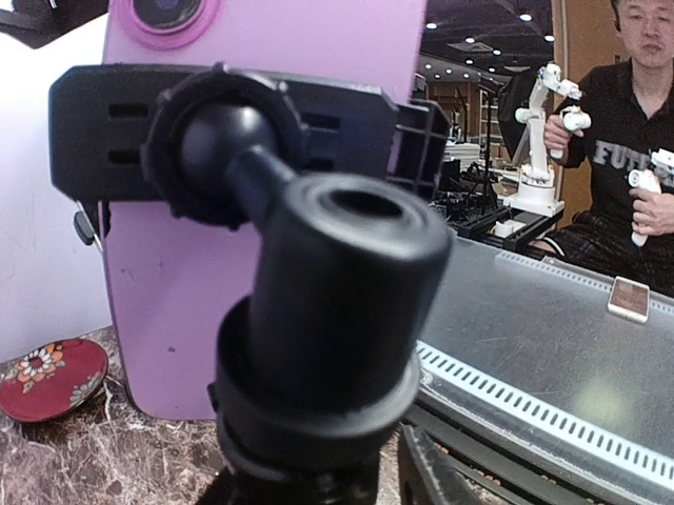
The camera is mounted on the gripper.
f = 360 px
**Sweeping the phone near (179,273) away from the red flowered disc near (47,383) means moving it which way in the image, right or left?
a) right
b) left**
a

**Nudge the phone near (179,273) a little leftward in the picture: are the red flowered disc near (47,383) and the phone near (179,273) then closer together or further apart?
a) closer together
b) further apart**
a

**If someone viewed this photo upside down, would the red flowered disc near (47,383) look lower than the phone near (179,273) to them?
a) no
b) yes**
a

